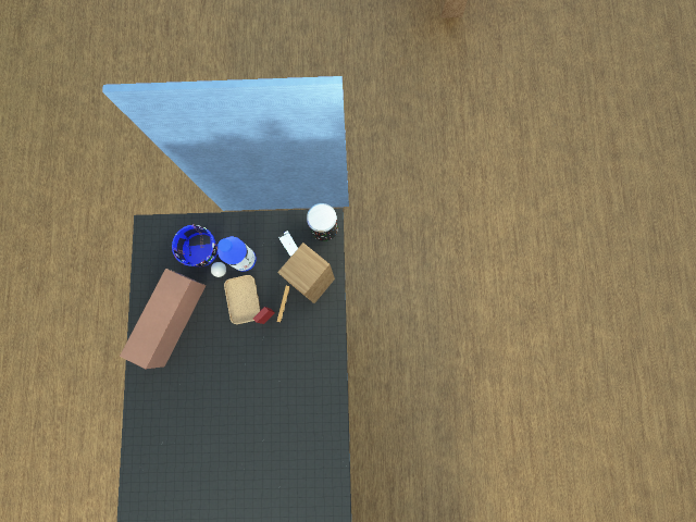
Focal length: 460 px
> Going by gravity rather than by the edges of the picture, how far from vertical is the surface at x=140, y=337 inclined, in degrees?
90
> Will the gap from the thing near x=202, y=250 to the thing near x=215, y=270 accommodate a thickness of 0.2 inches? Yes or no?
Yes
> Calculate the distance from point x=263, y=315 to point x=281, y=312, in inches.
3.2
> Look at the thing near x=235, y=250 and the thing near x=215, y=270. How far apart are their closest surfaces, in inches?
0.6
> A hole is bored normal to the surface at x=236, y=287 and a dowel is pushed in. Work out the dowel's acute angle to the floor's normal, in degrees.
0
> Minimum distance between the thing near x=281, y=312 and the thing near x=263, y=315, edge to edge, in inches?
0.5
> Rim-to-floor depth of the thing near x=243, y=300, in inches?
0.4
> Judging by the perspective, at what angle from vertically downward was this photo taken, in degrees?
10
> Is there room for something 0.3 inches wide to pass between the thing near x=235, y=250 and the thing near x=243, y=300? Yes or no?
Yes
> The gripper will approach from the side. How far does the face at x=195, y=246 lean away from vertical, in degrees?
90
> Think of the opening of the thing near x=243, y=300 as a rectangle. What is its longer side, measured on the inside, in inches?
4.6
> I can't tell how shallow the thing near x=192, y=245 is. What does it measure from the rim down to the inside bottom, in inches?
2.4
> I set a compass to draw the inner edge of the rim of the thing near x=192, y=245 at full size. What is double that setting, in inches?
4.0
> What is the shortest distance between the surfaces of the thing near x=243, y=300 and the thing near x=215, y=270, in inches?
0.6
